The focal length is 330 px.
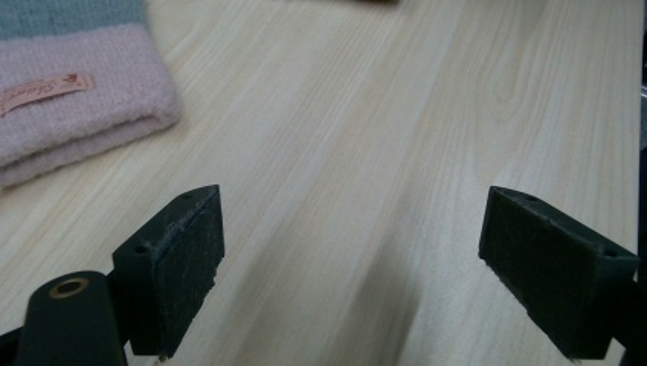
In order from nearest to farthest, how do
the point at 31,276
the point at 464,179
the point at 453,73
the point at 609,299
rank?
the point at 609,299, the point at 31,276, the point at 464,179, the point at 453,73

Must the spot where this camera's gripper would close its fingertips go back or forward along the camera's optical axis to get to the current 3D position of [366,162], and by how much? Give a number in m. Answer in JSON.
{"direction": "forward", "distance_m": 0.032}

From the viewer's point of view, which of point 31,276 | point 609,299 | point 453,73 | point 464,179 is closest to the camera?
point 609,299

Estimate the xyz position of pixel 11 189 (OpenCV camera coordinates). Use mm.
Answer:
(-119, 2, 125)

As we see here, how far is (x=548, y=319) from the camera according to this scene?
0.07 m

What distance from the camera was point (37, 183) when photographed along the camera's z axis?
127 millimetres

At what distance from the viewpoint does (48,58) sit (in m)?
0.13

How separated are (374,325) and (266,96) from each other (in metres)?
0.11

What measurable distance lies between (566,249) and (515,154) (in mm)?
100

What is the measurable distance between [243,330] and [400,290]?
0.189 feet

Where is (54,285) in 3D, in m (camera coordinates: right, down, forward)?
(-0.050, 0.019, 0.060)

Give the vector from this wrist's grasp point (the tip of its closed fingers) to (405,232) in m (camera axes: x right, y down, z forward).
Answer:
(0.023, 0.012, 0.019)

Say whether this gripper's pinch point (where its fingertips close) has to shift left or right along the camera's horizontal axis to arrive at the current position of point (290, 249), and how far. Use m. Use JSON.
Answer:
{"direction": "left", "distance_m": 0.022}

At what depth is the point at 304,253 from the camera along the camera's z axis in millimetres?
126

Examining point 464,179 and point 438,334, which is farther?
point 464,179

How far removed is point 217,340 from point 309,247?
1.74 inches

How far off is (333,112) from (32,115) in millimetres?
116

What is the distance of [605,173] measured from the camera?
6.09 inches

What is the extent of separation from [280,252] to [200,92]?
0.276 ft

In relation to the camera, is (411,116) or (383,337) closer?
(383,337)

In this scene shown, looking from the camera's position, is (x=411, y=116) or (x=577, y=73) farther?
(x=577, y=73)

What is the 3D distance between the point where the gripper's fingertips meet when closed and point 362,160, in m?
0.04

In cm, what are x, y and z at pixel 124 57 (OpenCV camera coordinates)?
(-8.3, -5.3, 13.7)

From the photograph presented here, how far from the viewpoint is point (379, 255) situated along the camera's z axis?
0.419 feet

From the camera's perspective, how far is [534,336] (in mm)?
119

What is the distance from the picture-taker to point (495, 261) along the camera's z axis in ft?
0.29

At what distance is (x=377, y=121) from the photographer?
0.509ft
